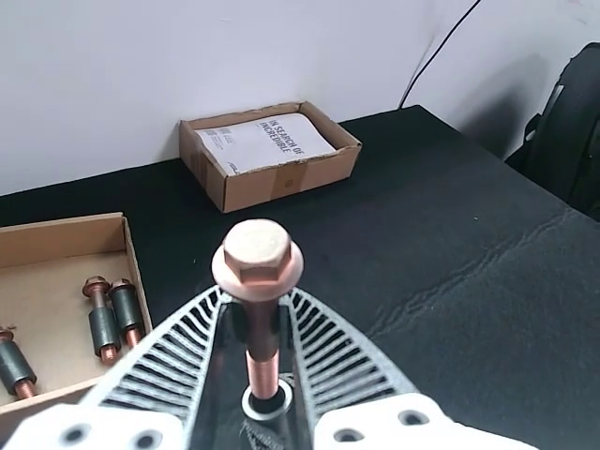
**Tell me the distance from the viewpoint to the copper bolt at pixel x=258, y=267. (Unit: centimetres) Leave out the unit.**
10.3

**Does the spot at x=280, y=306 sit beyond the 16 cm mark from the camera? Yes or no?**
no

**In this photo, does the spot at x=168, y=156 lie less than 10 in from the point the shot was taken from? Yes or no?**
no

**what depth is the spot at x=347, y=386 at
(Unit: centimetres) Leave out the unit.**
8.6

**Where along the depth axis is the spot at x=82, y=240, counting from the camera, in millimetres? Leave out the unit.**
361

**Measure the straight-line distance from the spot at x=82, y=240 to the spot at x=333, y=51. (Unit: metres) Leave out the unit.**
0.406

